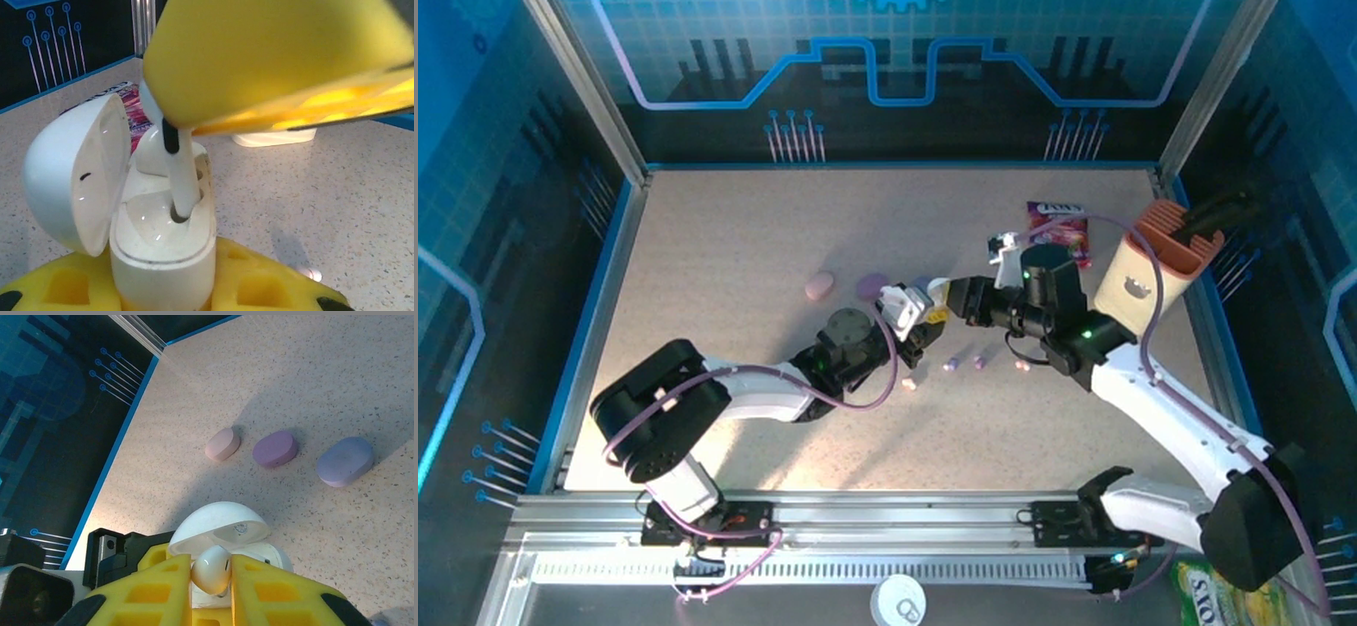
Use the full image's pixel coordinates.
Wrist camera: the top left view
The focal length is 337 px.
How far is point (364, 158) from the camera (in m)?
0.416
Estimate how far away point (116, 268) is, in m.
0.060
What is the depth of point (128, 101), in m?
0.473
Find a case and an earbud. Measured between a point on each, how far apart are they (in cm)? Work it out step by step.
Case: at (162, 253), depth ≈ 5.7 cm
Earbud: at (180, 178), depth ≈ 6.4 cm
Gap across the image ≈ 1.2 cm
Depth gap = 6.4 − 5.7 = 0.7 cm
Distance = √(gap across the image² + depth gap²) = √(1.2² + 0.7²) = 1.4 cm
